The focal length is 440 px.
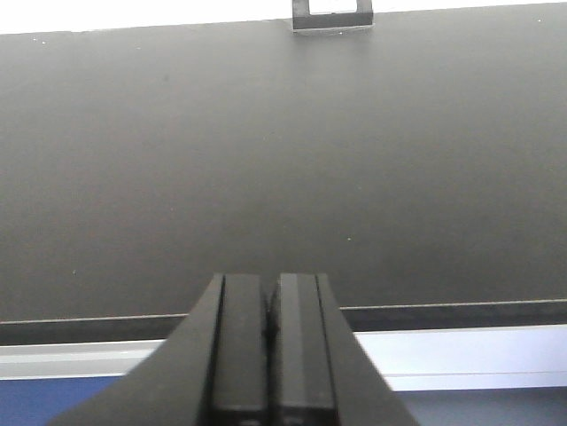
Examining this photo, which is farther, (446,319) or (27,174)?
(27,174)

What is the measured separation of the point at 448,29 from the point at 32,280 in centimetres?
69.5

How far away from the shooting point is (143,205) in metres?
0.379

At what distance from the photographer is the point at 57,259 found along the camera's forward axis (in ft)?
1.091

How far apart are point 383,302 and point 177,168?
0.238m

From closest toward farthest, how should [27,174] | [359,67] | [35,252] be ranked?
[35,252] < [27,174] < [359,67]

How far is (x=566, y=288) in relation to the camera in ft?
0.895

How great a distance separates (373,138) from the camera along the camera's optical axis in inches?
17.44

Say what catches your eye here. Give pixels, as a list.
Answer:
- pale metal strip [460,351]

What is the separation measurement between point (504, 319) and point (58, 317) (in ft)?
0.935

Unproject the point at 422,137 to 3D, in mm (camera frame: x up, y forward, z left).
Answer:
(56, 439, -148)

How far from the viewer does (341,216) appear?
34.6 cm

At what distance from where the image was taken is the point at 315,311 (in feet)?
0.312

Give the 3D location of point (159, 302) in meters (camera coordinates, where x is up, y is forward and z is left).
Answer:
(-0.072, 0.290, 0.075)

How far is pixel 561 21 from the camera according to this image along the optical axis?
724 mm

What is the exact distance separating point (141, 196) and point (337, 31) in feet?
1.691

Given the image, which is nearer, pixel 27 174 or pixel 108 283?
pixel 108 283

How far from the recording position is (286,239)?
328 millimetres
